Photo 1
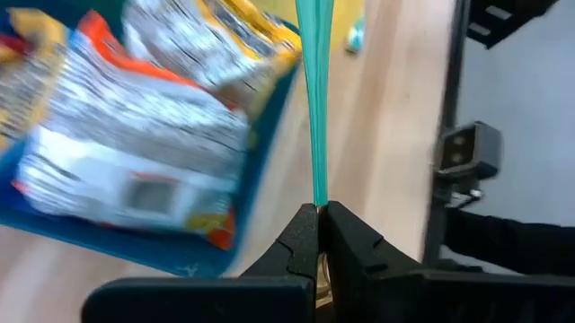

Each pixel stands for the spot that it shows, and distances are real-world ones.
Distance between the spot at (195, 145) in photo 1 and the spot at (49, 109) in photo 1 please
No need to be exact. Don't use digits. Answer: Seven centimetres.
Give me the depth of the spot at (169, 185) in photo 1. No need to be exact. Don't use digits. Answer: Sixteen centimetres.
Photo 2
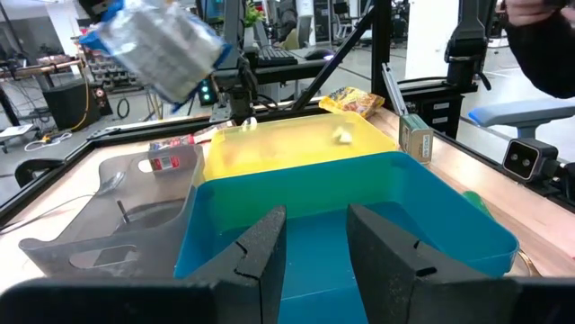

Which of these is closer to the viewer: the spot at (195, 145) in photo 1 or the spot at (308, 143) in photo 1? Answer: The spot at (195, 145) in photo 1.
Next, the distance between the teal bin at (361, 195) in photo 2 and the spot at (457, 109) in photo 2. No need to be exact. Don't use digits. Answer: Fifty-five centimetres.
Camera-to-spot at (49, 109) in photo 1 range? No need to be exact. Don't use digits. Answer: Fifteen centimetres.
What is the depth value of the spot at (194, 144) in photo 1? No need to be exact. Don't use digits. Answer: Seventeen centimetres.
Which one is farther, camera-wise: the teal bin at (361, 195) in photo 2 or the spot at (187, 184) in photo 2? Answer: The spot at (187, 184) in photo 2.
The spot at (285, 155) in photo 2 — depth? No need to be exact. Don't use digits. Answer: Fifty-five centimetres.
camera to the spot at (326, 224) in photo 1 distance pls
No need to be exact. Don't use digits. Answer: Nine centimetres.
